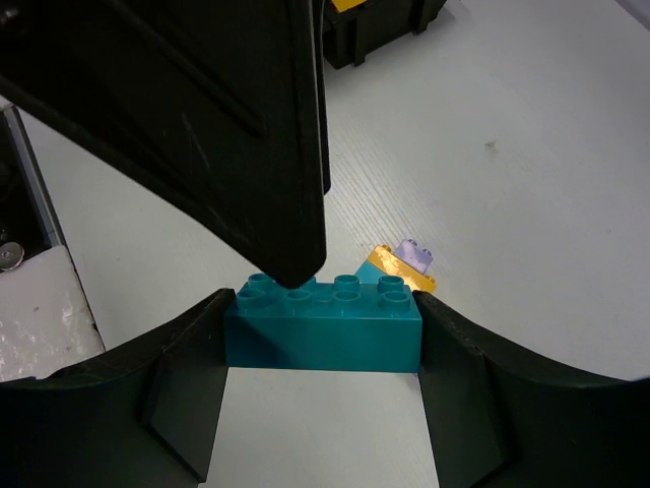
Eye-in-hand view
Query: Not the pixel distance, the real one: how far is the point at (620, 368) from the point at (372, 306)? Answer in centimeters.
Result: ~33.9 centimeters
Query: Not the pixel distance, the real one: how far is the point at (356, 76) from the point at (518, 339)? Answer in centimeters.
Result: ~32.7 centimeters
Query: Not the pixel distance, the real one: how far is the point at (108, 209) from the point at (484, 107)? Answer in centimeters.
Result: ~42.3 centimeters
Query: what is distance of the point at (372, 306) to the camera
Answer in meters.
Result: ~0.132 meters
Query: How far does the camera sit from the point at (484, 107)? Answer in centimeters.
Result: ~44.1 centimeters
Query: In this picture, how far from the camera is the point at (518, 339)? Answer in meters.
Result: ~0.359 meters
